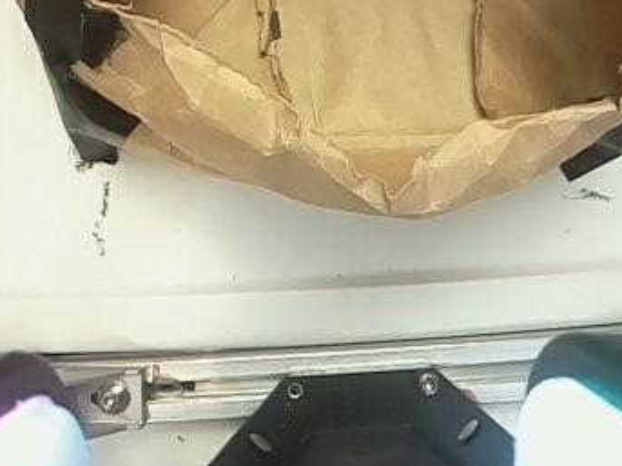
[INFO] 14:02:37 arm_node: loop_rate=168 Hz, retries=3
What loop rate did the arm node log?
168 Hz

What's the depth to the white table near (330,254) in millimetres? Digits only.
290

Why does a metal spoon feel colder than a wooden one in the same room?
Metal conducts heat away from your hand faster than wood does.

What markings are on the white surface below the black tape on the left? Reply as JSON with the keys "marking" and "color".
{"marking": "smudges and scuffs", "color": "black"}

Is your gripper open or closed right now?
It's open.

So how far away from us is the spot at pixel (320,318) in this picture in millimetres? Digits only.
289

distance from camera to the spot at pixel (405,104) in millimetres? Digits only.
289

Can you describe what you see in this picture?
A torn, crumpled brown cardboard or paper container held with black tape sits on a white surface, with a metal rail and a black bracket below it and my two gripper fingers at the lower corners.

